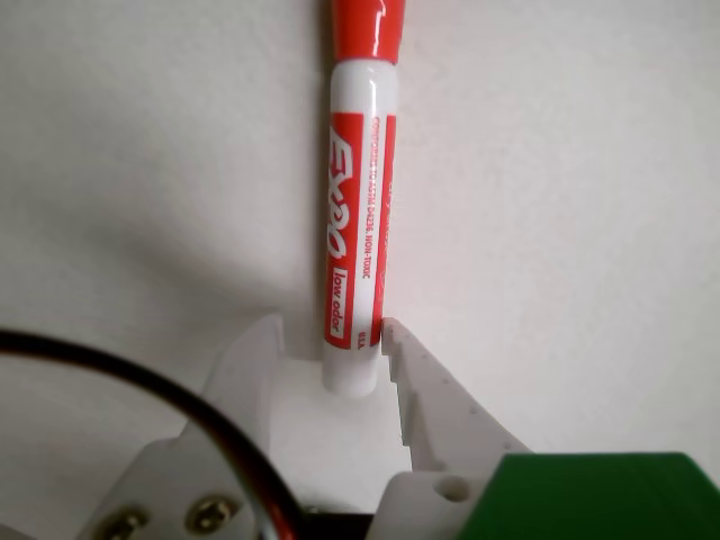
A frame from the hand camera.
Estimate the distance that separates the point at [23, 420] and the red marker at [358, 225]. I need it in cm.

Around 14.4 centimeters, point to point.

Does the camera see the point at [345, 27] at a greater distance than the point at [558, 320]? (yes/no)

No.

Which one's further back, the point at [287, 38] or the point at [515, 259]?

My answer is the point at [515, 259].

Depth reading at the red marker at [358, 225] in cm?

Around 10.9 centimeters.

